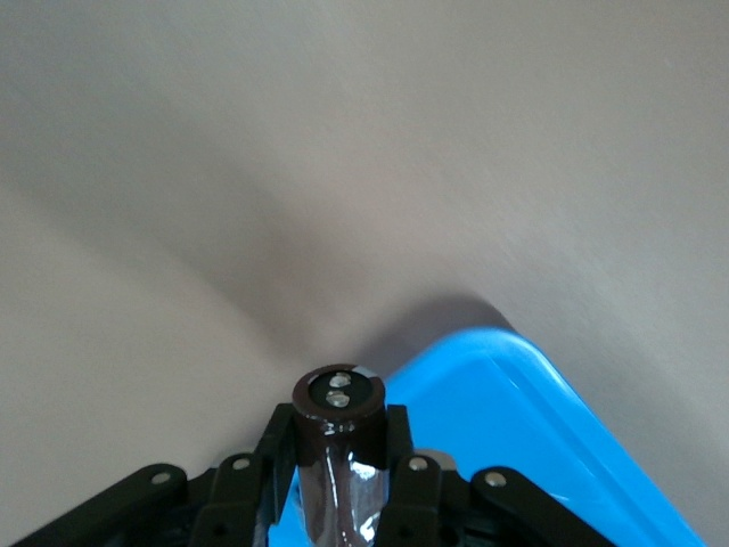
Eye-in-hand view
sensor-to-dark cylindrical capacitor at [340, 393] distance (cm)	14.4
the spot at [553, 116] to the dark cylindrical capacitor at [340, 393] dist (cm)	16.0
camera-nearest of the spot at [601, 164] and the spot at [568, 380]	spot at [601, 164]
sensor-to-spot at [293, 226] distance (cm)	22.3
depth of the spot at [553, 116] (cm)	20.5
